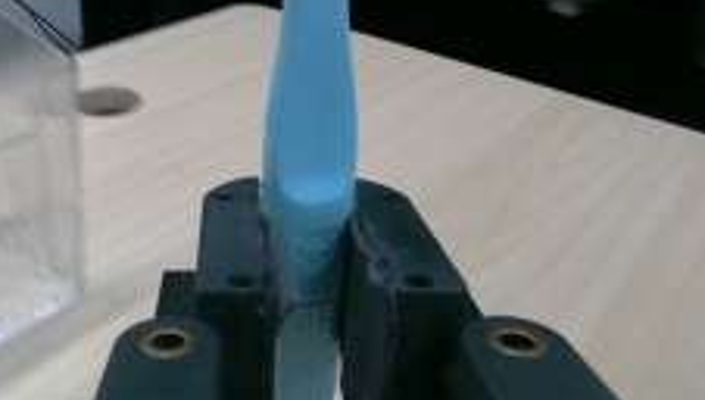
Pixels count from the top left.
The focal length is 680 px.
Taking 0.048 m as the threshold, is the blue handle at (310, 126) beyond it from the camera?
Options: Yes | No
Yes

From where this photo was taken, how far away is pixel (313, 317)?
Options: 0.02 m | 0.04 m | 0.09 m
0.09 m

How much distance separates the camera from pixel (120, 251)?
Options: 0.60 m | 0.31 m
0.31 m

